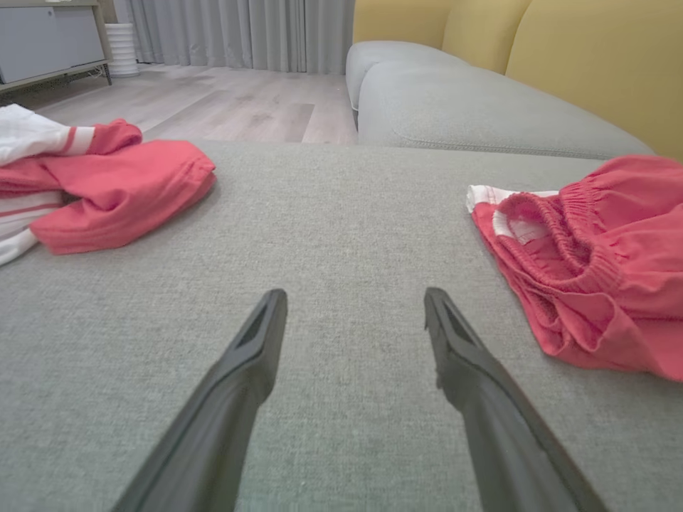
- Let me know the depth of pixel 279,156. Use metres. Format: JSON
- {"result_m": 0.371}
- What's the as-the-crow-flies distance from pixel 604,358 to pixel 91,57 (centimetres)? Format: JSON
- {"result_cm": 304.5}
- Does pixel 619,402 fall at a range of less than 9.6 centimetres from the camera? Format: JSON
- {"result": false}
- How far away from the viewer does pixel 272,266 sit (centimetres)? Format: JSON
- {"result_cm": 21.3}
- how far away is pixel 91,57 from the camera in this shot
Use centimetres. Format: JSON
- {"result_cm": 227.7}
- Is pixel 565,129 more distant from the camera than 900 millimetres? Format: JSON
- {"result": false}
